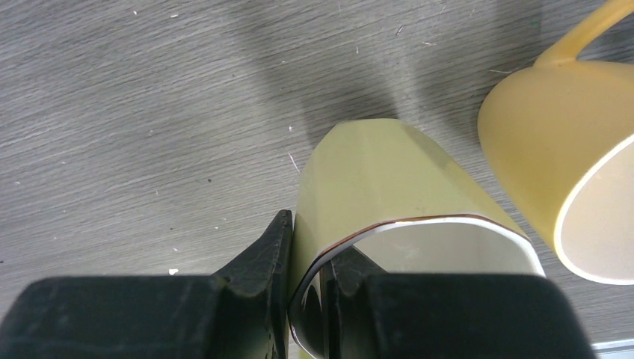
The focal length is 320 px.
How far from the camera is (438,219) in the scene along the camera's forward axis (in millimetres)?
89

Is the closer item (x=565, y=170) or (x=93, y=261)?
(x=565, y=170)

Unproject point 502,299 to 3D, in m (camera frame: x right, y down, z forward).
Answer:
(0.019, 0.012, 0.032)

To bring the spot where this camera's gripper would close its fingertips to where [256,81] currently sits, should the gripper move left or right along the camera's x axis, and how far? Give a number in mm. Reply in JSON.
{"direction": "left", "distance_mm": 32}

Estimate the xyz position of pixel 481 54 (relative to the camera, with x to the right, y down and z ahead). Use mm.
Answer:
(98, -75, 186)

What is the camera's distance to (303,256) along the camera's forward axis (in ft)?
0.325

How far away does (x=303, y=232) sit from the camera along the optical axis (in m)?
0.109

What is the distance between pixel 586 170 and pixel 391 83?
11.3cm

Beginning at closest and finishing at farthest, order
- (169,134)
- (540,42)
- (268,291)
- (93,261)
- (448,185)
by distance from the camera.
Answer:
1. (268,291)
2. (448,185)
3. (540,42)
4. (169,134)
5. (93,261)

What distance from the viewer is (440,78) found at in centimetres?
19.4

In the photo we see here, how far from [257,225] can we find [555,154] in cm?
19.3

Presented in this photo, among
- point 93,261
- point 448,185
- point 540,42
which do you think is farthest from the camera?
point 93,261

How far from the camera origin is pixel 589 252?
140 millimetres

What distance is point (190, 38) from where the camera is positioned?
0.185 meters

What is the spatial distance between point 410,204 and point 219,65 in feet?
0.494

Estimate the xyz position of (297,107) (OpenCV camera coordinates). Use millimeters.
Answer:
(-10, -48, 205)

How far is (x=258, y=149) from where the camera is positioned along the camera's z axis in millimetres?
220

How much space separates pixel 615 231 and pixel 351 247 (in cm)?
14.1

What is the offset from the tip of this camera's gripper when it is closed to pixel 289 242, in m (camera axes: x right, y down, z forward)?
(-0.005, 0.002, -0.040)

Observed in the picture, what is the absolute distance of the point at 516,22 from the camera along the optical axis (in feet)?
0.581

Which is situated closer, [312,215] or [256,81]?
[312,215]

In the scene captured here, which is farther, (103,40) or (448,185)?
(103,40)

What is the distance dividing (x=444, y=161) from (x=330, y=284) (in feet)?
0.257

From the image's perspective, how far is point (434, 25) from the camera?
0.586 feet

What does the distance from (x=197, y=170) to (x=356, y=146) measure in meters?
0.135

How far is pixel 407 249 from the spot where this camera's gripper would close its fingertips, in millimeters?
52

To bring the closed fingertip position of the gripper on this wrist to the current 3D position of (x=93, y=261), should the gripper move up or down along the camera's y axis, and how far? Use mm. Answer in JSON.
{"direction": "down", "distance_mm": 49}
